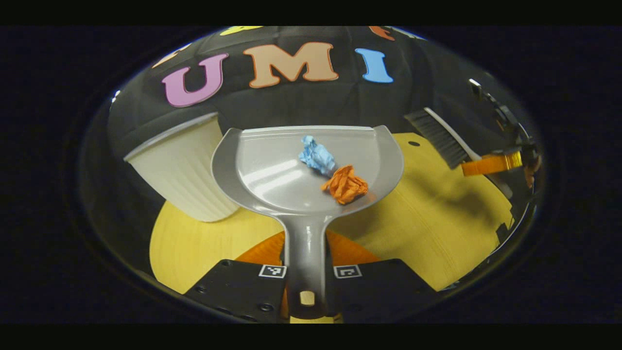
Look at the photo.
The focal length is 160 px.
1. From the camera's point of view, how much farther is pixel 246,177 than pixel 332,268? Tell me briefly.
Around 3.4 in, I think.
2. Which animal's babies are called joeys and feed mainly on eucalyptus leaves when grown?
The koala
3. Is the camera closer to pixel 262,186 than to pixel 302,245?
no
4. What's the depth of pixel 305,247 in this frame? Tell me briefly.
Estimated at 4.1 in.
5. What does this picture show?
It shows a wide-angle view of a gripper holding a grey dustpan with two crumpled scraps on it, with a bin and a brush nearby.
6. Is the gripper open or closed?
Closed around a handle
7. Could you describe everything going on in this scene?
A gripper holds a grey dustpan carrying a crumpled blue piece and a crumpled orange piece, above a round, yellowish wooden table. A whitish bin sits to the left and a dark-bristled brush is on the right. Colourful letters spelling UMI stand out against the dark background.
